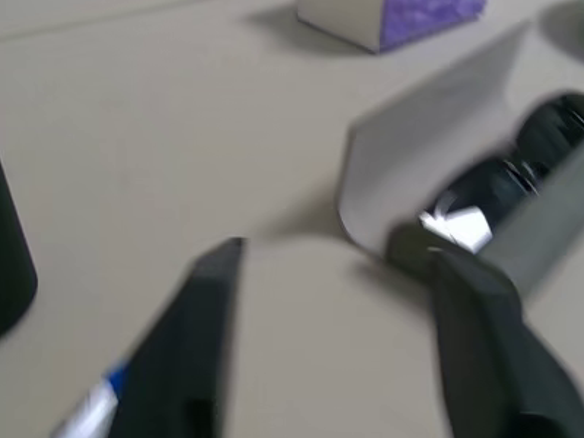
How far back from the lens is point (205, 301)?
It's roughly 100 mm from the lens.
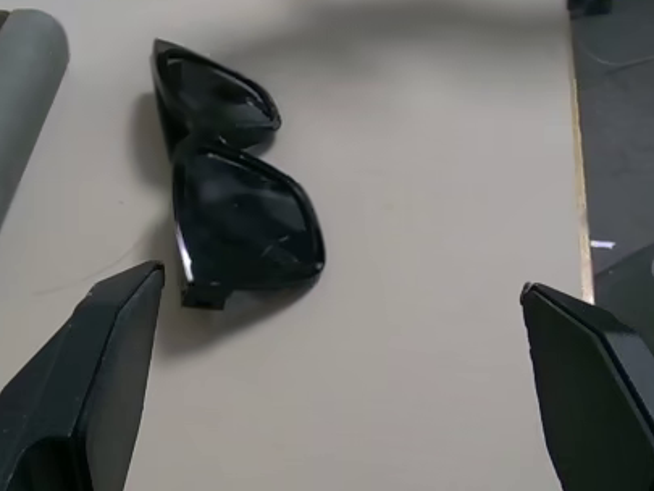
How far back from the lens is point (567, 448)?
It's roughly 106 mm from the lens.
